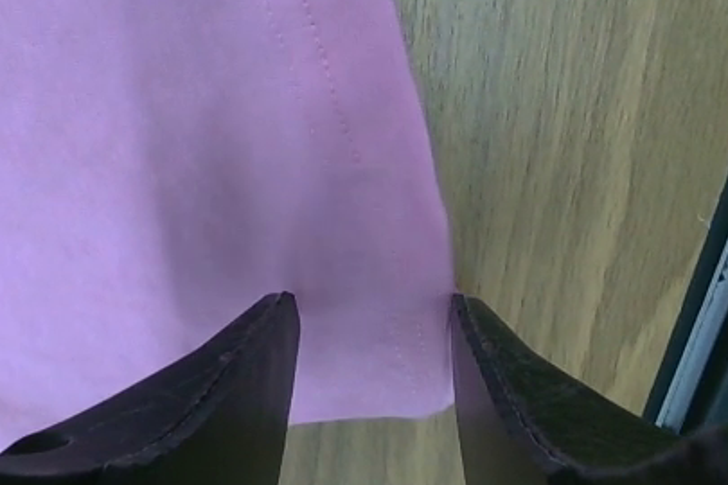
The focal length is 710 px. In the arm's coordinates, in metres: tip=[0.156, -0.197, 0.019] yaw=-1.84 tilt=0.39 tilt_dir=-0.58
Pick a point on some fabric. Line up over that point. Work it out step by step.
Fabric: pixel (121, 114)
Spot straight below the gripper: (368, 281)
Offset right in the image: about -0.045 m
Offset up in the image: about 0.043 m
Image right, in the arm's axes = (cos(yaw), sin(yaw)) = (cos(-1.84), sin(-1.84)) = (-0.266, -0.964)
Image up, in the arm's axes = (-sin(yaw), cos(yaw)) = (0.964, -0.266)
Move = offset right * image right + offset up * image up = -0.045 * (-0.266, -0.964) + 0.043 * (0.964, -0.266) = (0.053, 0.032) m
Goal = tip + move = (0.156, -0.197) + (0.053, 0.032) = (0.209, -0.165) m
Length of the move = sqrt(0.053^2 + 0.032^2) = 0.062 m
Lined up before the move (within 0.02 m)? 0.062 >= 0.02, so no
